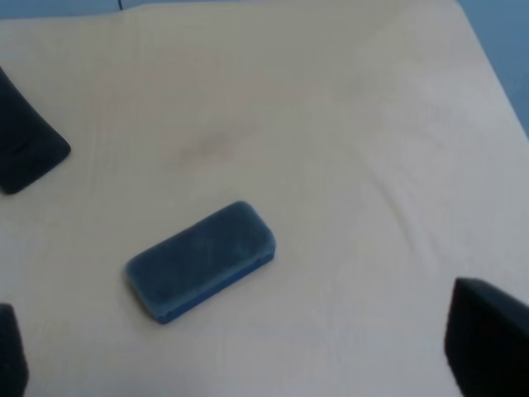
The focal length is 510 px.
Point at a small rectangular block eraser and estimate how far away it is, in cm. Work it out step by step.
Location: (201, 258)
Opposite edges: (138, 297), (264, 221)
Apparent size = sqrt((264 - 138)**2 + (297 - 221)**2) = 147 px
Physical size ~ 11.2 cm
Distance = focal length * physical size / apparent size = 510 * 11.2 / 147 = 38.9 cm
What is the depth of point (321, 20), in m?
0.59
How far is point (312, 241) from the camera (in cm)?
42.1
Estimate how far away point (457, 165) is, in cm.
47.1
